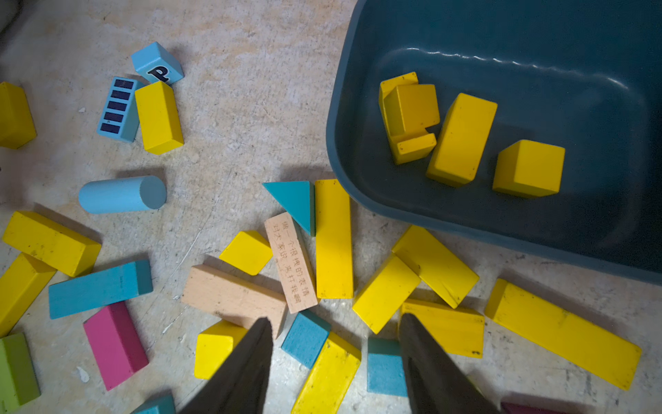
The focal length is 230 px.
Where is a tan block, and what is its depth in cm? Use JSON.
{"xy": [292, 260], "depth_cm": 19.1}
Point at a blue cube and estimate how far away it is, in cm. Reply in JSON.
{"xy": [157, 66], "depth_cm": 21.8}
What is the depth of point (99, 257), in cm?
22.7
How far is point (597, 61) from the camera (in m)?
0.179
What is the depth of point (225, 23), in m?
0.243
